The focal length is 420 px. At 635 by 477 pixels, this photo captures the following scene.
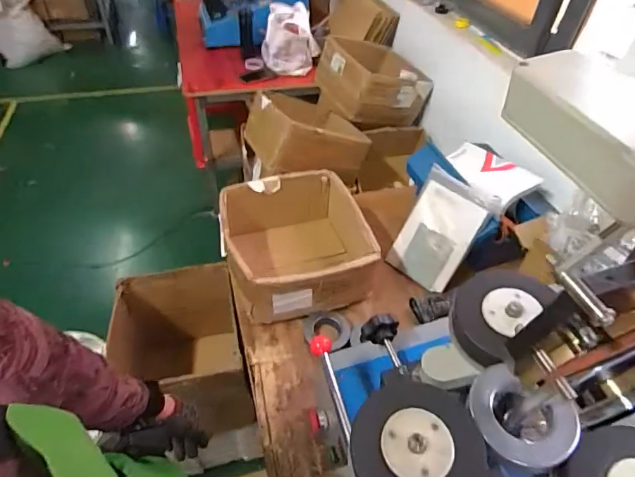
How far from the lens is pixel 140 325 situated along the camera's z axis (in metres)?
1.160

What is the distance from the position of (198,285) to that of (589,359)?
3.082 feet

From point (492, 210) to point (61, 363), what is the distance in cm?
91.2

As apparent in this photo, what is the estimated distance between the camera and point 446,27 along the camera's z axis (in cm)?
147.9

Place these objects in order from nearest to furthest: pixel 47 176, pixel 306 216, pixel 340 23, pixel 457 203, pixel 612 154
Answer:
pixel 612 154 < pixel 457 203 < pixel 306 216 < pixel 340 23 < pixel 47 176

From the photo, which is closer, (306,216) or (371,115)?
(306,216)

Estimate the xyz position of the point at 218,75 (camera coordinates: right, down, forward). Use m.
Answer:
(-0.485, -0.798, 2.052)

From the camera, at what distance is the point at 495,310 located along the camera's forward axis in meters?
0.518

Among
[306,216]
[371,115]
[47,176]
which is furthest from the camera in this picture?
[47,176]

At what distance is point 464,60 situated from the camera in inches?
56.72

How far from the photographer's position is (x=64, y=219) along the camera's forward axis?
2123 millimetres

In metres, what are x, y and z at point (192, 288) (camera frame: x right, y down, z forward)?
(-0.337, 0.134, 1.127)

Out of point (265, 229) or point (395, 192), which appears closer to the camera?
point (265, 229)

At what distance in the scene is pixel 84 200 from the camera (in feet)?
7.225

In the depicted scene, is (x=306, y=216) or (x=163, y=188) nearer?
(x=306, y=216)

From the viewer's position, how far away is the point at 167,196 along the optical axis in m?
2.281

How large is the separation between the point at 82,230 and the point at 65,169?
418 millimetres

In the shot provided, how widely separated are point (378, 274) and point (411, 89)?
2.429 ft

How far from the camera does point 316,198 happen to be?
112.1 cm

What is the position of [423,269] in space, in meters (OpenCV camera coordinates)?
(0.274, 0.081, 1.074)

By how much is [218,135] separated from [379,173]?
980 mm

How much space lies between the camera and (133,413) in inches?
21.33

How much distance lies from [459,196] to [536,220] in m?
0.181
